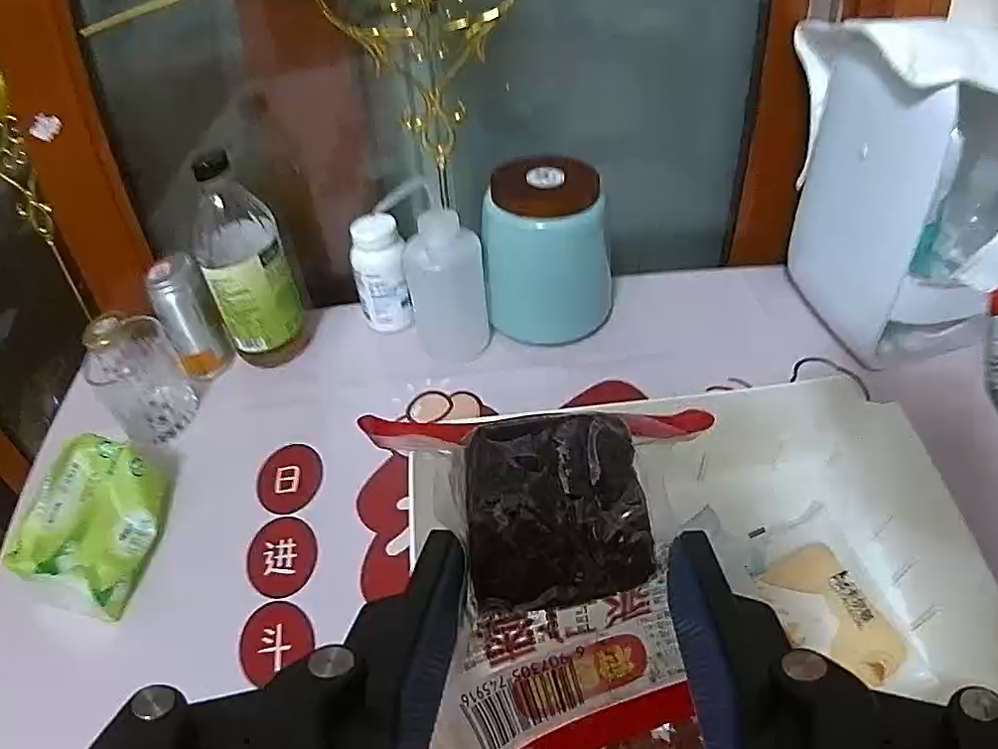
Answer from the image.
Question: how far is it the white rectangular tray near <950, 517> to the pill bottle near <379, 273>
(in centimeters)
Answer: 45.8

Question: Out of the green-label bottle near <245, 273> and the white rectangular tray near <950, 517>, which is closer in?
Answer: white rectangular tray

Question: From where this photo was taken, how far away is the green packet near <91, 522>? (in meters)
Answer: 0.349

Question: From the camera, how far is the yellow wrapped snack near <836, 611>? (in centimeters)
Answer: 32.6

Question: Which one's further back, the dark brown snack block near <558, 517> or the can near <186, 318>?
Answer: can

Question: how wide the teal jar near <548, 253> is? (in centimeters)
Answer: 9.9

